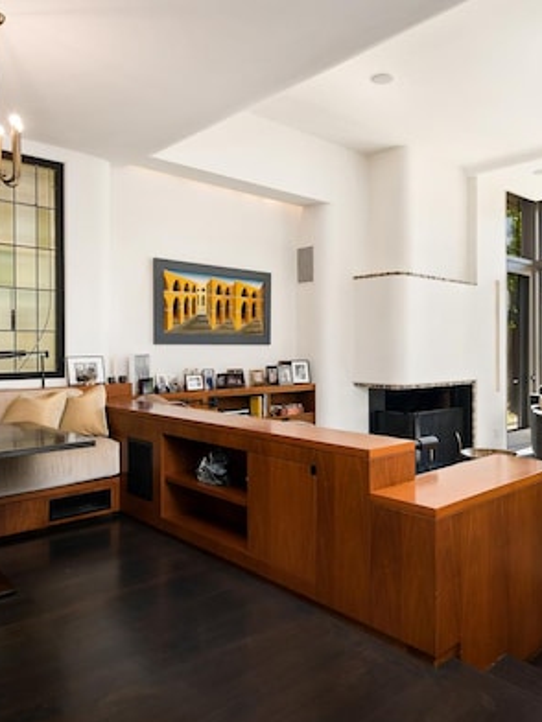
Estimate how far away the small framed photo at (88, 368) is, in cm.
488.3
